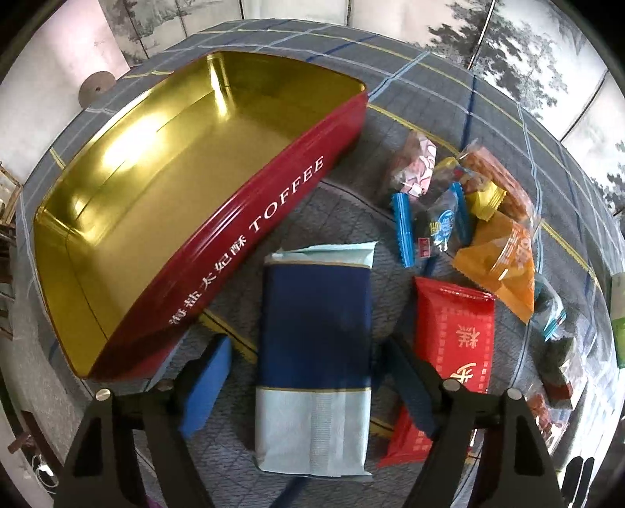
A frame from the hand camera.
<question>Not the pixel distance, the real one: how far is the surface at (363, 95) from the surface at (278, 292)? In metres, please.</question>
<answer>Around 0.129 metres.</answer>
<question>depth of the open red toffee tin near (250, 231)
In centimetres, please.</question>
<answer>Around 11.5 centimetres.</answer>
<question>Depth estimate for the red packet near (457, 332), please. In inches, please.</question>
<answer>Around 4.2 inches.</answer>
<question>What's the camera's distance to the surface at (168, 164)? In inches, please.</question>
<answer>Around 6.3 inches.</answer>
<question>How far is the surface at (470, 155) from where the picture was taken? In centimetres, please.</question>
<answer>Around 14.4 centimetres.</answer>
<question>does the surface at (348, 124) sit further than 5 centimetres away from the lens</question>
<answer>Yes.</answer>
